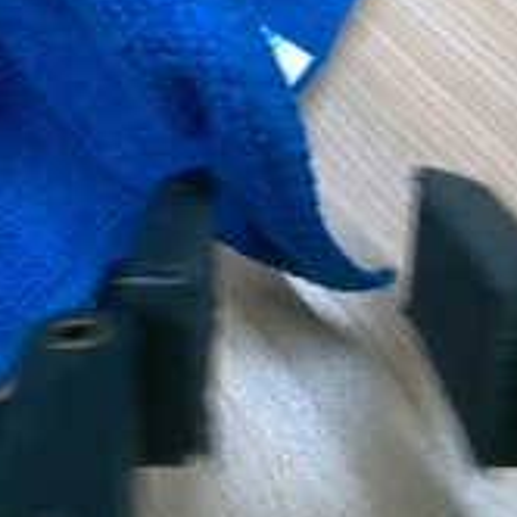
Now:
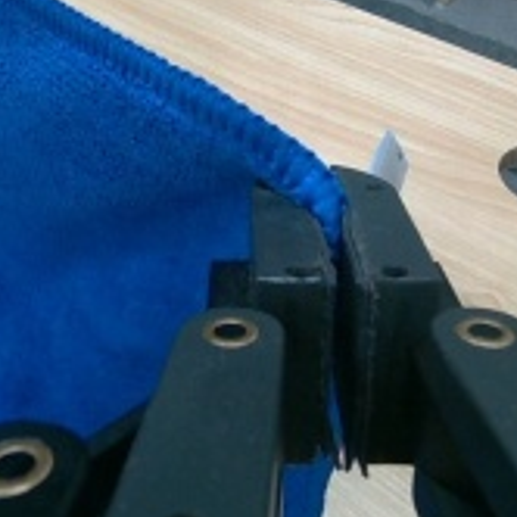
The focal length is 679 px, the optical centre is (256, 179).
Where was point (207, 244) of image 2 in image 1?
moved
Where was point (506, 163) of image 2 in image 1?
out of view
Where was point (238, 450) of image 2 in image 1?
on the gripper
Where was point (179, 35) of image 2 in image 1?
out of view
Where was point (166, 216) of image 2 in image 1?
moved
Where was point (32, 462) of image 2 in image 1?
on the gripper
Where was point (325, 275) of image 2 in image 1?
on the gripper
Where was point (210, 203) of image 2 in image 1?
moved
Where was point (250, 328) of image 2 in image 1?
on the gripper
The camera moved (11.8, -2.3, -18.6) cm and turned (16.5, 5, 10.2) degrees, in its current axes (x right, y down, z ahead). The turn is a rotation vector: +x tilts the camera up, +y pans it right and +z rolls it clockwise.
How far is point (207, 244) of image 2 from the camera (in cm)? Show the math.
Same point in image 1: it moved, so can't triangulate
Estimated depth ~ 13.9 cm
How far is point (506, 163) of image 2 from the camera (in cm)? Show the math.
Same point in image 1: out of view, so can't triangulate
Estimated depth ~ 37.9 cm
